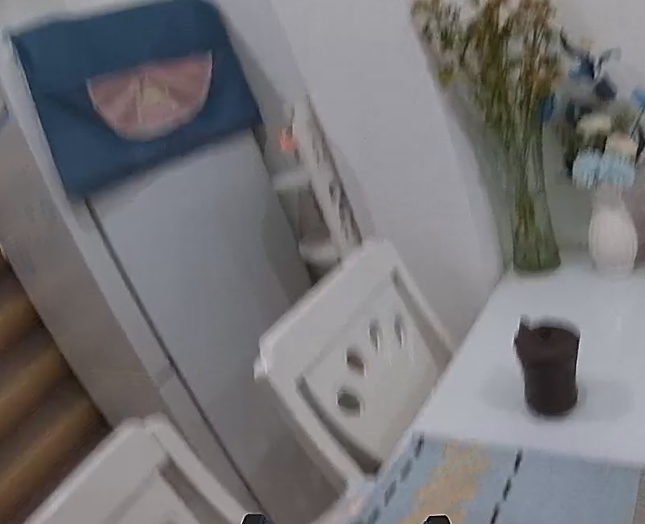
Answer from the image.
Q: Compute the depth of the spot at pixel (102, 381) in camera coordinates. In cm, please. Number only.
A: 116.2
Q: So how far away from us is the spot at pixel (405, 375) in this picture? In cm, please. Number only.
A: 74.4
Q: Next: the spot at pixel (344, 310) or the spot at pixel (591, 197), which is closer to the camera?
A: spot at pixel (344, 310)
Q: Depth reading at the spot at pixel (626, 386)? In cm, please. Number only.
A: 52.4
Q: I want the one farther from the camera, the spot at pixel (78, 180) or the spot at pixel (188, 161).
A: spot at pixel (188, 161)
